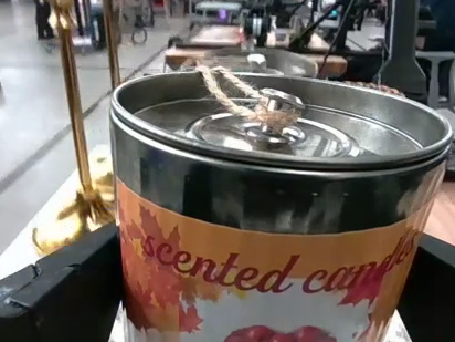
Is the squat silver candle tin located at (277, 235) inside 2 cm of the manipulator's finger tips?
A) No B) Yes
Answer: A
